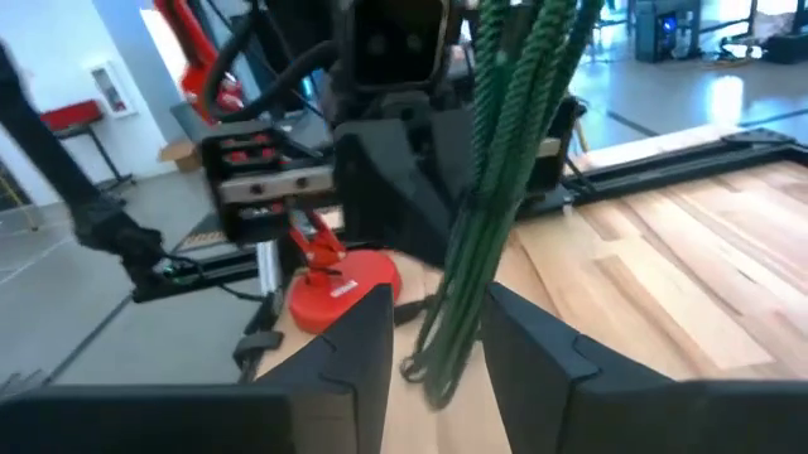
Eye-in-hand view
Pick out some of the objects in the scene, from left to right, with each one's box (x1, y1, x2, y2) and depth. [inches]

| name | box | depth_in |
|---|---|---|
| white picture frame | [87, 61, 136, 119] | 184.7 |
| black computer tower | [635, 3, 677, 63] | 164.6 |

